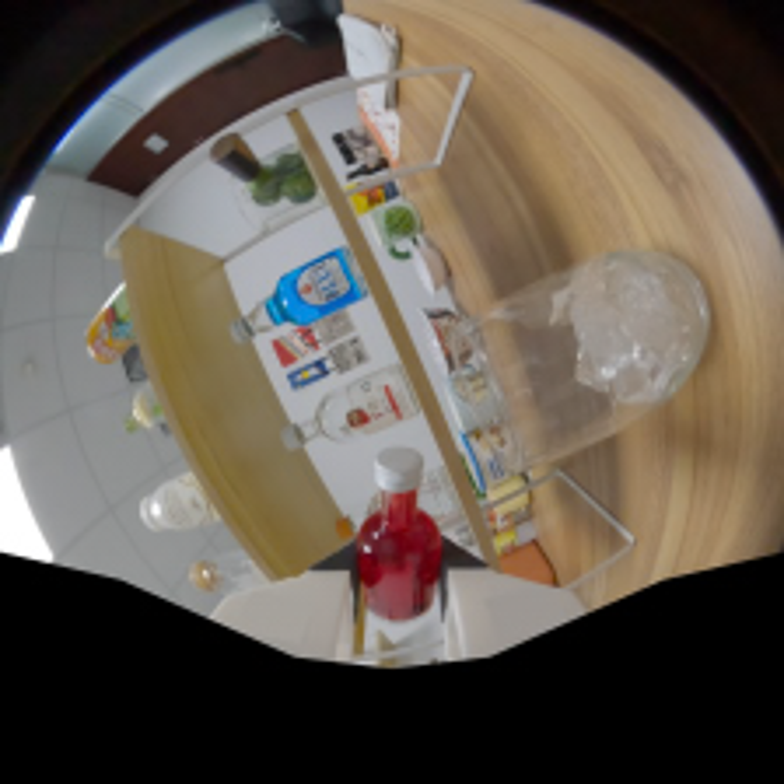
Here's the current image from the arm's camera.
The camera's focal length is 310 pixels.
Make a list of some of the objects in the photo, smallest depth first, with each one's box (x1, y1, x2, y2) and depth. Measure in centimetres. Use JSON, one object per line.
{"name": "glass pitcher with ice", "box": [448, 252, 710, 472], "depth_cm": 8.2}
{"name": "bowl of green limes", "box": [248, 150, 318, 206], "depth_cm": 15.3}
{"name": "blue liquor bottle", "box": [231, 248, 368, 343], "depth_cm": 17.5}
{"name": "clear glass bottle", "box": [280, 364, 420, 452], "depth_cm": 19.1}
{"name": "white bottle", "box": [140, 472, 220, 532], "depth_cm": 20.6}
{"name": "clear glass bottle", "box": [189, 550, 270, 595], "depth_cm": 23.0}

